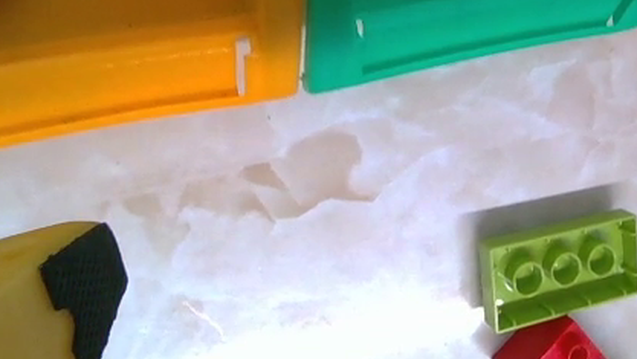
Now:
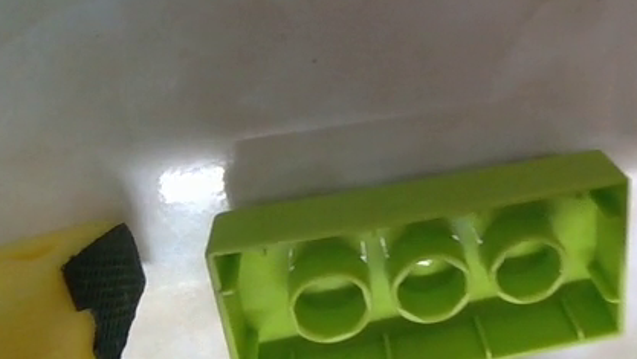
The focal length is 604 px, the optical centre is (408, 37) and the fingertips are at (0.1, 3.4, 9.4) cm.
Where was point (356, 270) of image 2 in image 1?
[536, 261]
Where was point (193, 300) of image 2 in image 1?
[459, 289]
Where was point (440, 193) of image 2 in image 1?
[562, 227]
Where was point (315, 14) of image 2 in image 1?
[513, 154]
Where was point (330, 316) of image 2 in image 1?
[527, 284]
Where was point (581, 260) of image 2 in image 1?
[619, 261]
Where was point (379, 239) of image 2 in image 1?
[541, 249]
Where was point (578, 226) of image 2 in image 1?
[617, 243]
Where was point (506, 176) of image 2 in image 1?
[586, 220]
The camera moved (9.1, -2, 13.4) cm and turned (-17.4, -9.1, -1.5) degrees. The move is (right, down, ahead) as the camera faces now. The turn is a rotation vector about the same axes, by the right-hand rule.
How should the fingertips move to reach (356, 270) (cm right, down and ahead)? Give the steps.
Same point in image 1: (536, 261)
Lens distortion: small
With the camera's turn undone = (536, 261) rotated by (17.4, 9.1, 1.5) degrees = (626, 78)
Disparity in x = 626 - 356 = 270 px
Pixels from centre = 626 - 408 = 218 px
Depth = (focal length * move right - pixels from centre * move ahead) / disparity = (604 * 9.1 - 218 * 13.4) / 270 = (5496.4 - 2921.2) / 270 = 2575.2 / 270 = 9.5 cm
Right of the camera = (x - centre x) * depth / focal length = (356 - 408) * 9.5 / 604 = -0.8 cm
Down from the camera = (y - centre y) * depth / focal length = (270 - 37) * 9.5 / 604 = 3.7 cm
From the fingertips = (right, down, depth) - fingertips = (-0.8, 3.7, 9.5) - (0.1, 3.4, 9.4) = (-0.9, 0.3, 0.1) cm
Would the fingertips close on that exact spot? yes
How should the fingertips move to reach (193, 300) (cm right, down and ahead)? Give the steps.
Same point in image 1: (459, 289)
Lens distortion: small
With the camera's turn undone = (459, 289) rotated by (17.4, 9.1, 1.5) degrees = (547, 98)
Disparity in x = 547 - 193 = 354 px
Pixels from centre = 547 - 408 = 139 px
Depth = (focal length * move right - pixels from centre * move ahead) / disparity = (604 * 9.1 - 139 * 13.4) / 354 = (5496.4 - 1862.6) / 354 = 3633.8 / 354 = 10.3 cm
Right of the camera = (x - centre x) * depth / focal length = (193 - 408) * 10.3 / 604 = -3.7 cm
Down from the camera = (y - centre y) * depth / focal length = (300 - 37) * 10.3 / 604 = 4.5 cm
From the fingertips = (right, down, depth) - fingertips = (-3.7, 4.5, 10.3) - (0.1, 3.4, 9.4) = (-3.8, 1.1, 0.9) cm
Would the fingertips close on that exact spot? maybe
